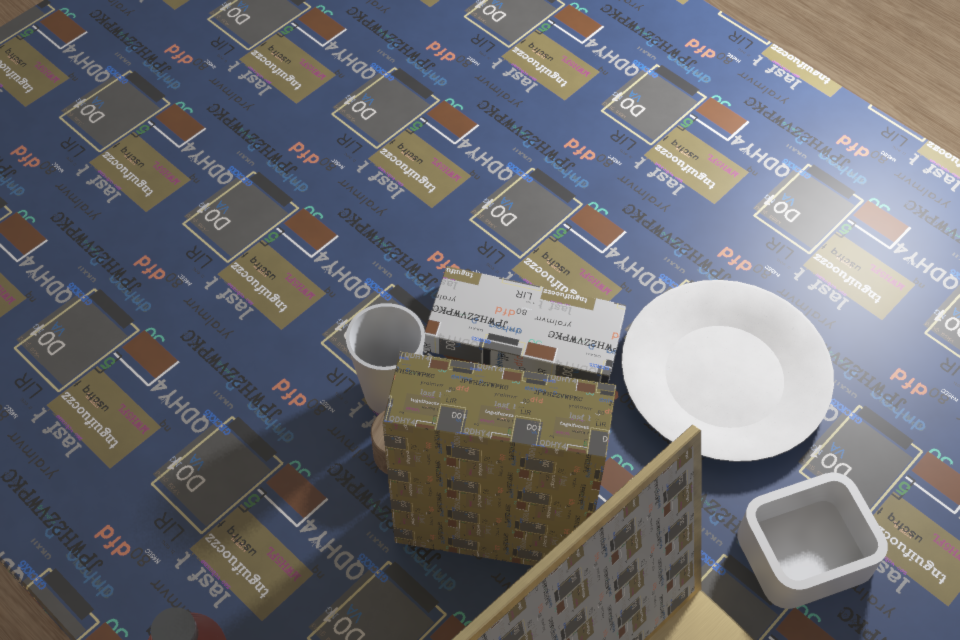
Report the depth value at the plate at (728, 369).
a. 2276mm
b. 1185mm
b
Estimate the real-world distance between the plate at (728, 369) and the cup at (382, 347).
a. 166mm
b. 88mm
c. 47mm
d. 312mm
d
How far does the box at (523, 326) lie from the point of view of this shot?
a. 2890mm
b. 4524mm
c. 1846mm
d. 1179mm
d
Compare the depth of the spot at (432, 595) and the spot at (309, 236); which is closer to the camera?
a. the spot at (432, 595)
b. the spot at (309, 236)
a
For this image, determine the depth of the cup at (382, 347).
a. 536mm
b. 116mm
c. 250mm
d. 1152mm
d
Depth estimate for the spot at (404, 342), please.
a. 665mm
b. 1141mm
b
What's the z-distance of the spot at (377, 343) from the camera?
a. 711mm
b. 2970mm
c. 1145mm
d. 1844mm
c
